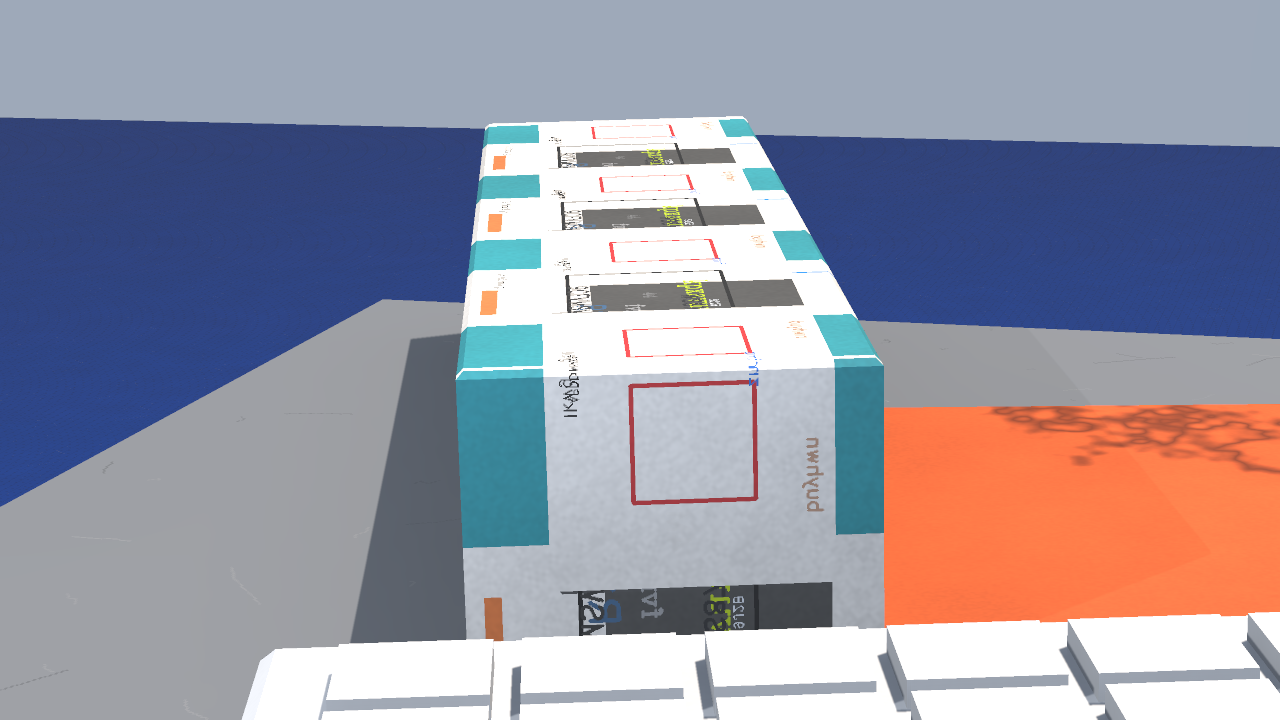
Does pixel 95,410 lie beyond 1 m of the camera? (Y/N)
Y

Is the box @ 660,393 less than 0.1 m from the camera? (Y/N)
N

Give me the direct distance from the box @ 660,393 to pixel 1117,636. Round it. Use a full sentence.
Taking depth into account, the box @ 660,393 and pixel 1117,636 are 0.06 m apart.

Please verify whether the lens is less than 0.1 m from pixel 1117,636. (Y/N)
N

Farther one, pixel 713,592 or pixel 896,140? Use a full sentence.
In this photo, of pixel 713,592 and pixel 896,140, the more distant one is pixel 896,140.

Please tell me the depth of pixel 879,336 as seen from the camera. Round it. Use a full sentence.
Pixel 879,336 lies at roughly 0.47 m from the camera.

